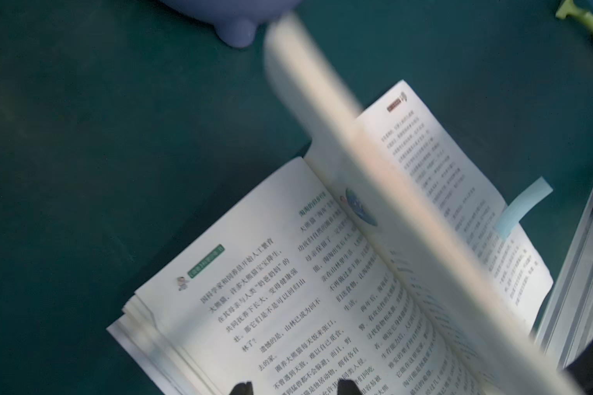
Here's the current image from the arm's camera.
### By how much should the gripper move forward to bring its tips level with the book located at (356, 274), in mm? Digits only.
112

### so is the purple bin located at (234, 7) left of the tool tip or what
yes

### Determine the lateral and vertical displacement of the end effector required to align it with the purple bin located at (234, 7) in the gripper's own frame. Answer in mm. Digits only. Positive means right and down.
-47, -136

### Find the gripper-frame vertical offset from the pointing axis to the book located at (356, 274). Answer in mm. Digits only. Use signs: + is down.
43

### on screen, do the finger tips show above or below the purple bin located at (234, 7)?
below

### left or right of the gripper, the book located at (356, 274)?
right

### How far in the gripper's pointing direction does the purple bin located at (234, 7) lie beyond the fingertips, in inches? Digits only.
7.2

